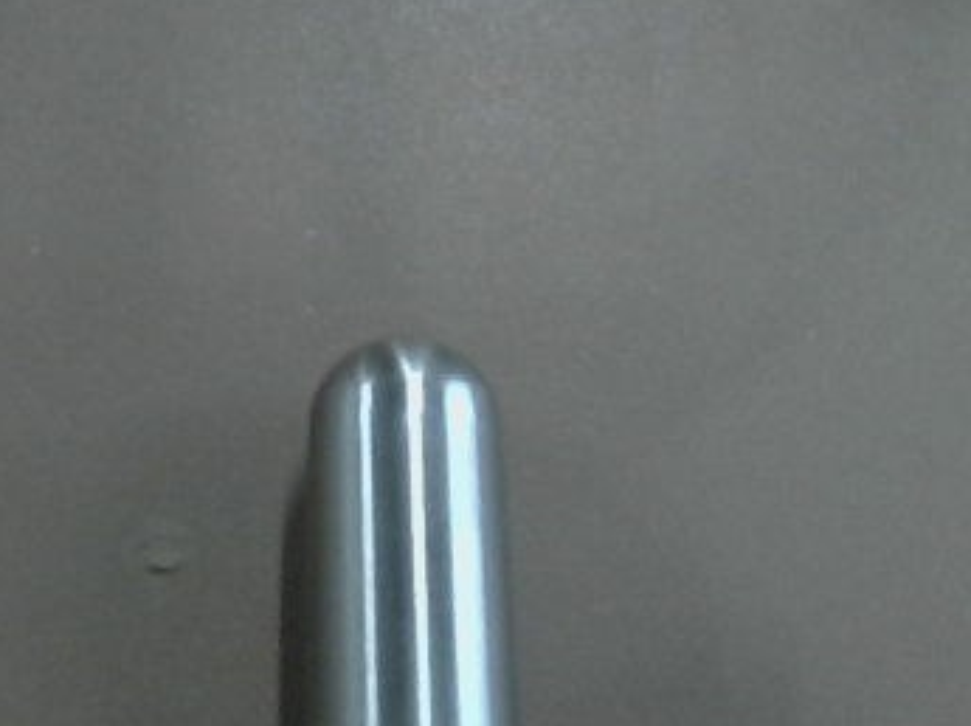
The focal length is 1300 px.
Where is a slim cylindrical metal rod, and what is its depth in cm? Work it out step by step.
Pixel: (403, 476)
Edges: (314, 610), (505, 600)
Span in pixels = sqrt((505 - 314)^2 + (610 - 600)^2) = 191 px
Real span ≈ 2.2 cm
Depth = focal length * real span / span in pixels = 1300 * 2.2 / 191 = 15.0 cm
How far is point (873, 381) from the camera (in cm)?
18.8
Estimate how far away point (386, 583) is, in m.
0.141
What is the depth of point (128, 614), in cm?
17.7
